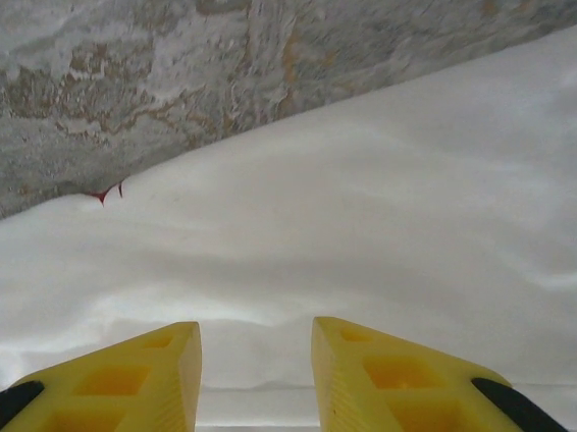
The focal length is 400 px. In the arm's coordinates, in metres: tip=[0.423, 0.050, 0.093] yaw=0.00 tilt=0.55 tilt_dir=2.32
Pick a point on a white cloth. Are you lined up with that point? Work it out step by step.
White cloth: pixel (406, 210)
Going straight down, the gripper lands at: (325, 266)
Offset right in the picture ≈ 0.031 m
Offset up in the picture ≈ 0.023 m
Picture right, in the arm's axes = (cos(yaw), sin(yaw)) = (cos(0.00), sin(0.00)) = (1.000, 0.000)
Picture up, in the arm's axes = (-sin(yaw), cos(yaw)) = (0.000, 1.000)
Move = offset right × picture right + offset up × picture up = 0.031 × (1.000, 0.000) + 0.023 × (0.000, 1.000) = (0.031, 0.023) m
Target = tip + move = (0.423, 0.050) + (0.031, 0.023) = (0.454, 0.073) m
Length of the move = √(0.031² + 0.023²) = 0.039 m
Lined up (within 0.02 m)? 0.039 ≥ 0.02, so no
